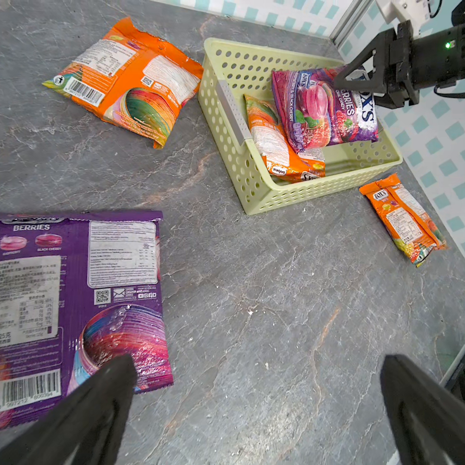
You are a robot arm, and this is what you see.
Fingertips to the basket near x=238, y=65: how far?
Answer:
Around 387 millimeters.
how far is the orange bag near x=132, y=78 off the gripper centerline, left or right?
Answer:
Left by 146 millimeters.
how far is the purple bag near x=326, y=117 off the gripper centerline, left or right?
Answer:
Right by 106 millimeters.
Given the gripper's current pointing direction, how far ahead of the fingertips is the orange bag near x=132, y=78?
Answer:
Around 292 millimeters.
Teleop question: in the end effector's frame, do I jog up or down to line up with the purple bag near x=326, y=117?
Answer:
Up.
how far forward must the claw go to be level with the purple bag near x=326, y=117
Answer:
Around 341 millimeters.
